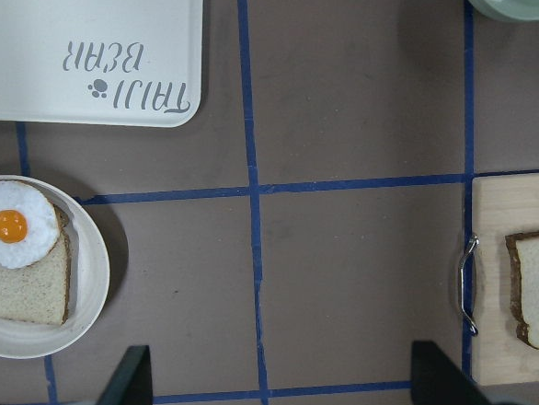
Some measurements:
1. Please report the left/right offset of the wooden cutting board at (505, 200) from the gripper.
Just about 26.4 cm right.
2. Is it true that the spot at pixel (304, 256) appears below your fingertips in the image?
No.
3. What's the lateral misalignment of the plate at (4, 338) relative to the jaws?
Roughly 28.1 cm left for the plate at (4, 338).
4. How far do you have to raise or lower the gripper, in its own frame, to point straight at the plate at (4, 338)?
You'd move 13.1 cm down.
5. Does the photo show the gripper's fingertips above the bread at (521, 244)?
No.
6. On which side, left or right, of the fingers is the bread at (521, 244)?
Right for the bread at (521, 244).
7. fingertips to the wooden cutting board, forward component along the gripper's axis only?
Around 30.2 cm forward.
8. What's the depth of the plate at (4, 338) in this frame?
Maybe 47.1 cm.
